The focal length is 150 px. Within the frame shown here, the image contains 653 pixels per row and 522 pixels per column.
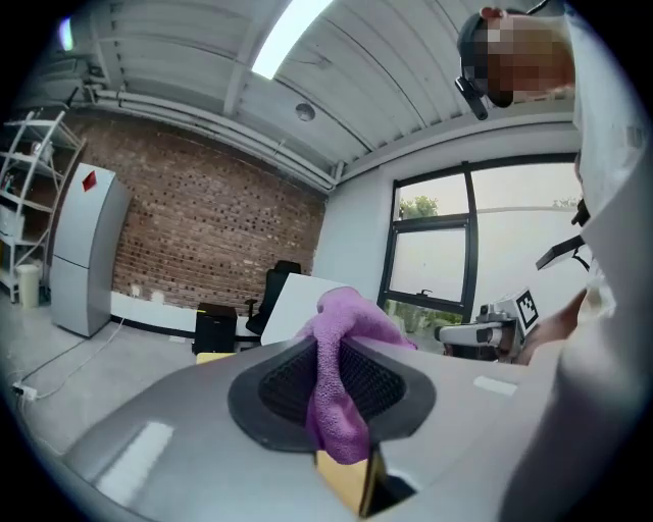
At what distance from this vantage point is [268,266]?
2.041m

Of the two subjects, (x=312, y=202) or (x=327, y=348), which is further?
(x=312, y=202)

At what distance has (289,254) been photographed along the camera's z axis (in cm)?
222.0

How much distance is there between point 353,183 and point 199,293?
2590mm

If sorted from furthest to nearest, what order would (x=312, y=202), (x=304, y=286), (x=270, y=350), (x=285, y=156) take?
(x=312, y=202)
(x=285, y=156)
(x=304, y=286)
(x=270, y=350)

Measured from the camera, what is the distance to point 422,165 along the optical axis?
149.0 cm

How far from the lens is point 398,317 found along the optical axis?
159.2cm

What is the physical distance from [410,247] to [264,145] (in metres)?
2.150

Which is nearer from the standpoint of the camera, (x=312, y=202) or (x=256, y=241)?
(x=256, y=241)

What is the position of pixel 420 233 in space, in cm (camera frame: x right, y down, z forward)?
(106.2, -29.8, 154.7)

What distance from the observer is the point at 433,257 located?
1.396 m

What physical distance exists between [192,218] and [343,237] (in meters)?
1.916

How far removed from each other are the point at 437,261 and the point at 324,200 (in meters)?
1.987

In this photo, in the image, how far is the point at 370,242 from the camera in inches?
67.50

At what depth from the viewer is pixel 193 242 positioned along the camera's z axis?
1449mm

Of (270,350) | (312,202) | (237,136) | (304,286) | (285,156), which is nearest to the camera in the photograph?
(270,350)

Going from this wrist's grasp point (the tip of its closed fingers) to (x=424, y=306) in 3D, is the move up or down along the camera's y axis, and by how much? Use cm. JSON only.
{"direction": "down", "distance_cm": 40.3}

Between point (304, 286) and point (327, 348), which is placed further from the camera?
point (304, 286)

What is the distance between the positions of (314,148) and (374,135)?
0.889 m

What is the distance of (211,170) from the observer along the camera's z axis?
4.906ft

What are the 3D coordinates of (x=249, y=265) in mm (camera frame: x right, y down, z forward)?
(-989, 66, 1878)

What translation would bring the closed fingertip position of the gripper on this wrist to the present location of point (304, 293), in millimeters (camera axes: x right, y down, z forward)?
(-50, 12, 191)

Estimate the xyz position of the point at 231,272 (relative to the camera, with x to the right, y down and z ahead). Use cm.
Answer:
(-117.6, 15.2, 173.9)

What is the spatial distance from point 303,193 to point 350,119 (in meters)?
1.255

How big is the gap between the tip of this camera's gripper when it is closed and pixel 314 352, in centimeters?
2.3

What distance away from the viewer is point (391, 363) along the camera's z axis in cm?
6.4

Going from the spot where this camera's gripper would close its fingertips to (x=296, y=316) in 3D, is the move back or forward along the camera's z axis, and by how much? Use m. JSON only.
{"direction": "forward", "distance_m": 0.173}
